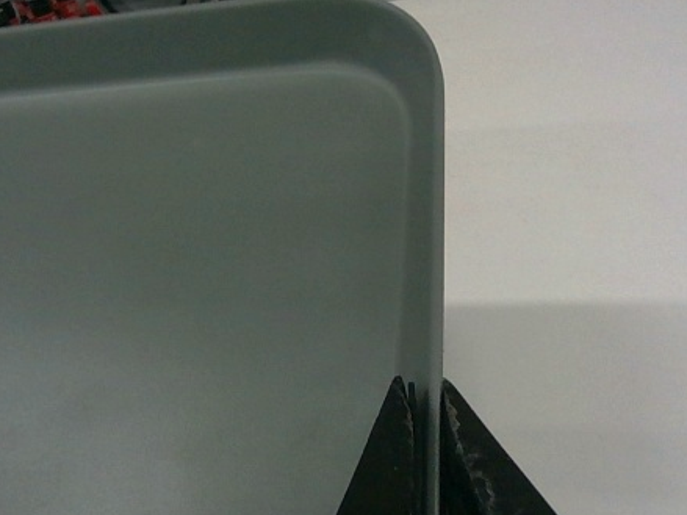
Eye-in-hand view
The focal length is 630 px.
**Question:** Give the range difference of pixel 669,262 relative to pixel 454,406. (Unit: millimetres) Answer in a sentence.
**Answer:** Measured from the camera, pixel 669,262 sits behind pixel 454,406 by 186 millimetres.

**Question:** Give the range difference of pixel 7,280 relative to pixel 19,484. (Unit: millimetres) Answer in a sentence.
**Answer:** Measured from the camera, pixel 7,280 sits behind pixel 19,484 by 27 millimetres.

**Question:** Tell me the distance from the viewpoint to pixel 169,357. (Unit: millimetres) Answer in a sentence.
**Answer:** The estimated depth of pixel 169,357 from the camera is 122 millimetres.

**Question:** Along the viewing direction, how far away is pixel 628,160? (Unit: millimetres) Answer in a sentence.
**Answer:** The distance from the camera to pixel 628,160 is 339 millimetres.

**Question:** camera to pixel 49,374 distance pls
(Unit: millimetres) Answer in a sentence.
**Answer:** The camera sees pixel 49,374 at a depth of 125 millimetres.

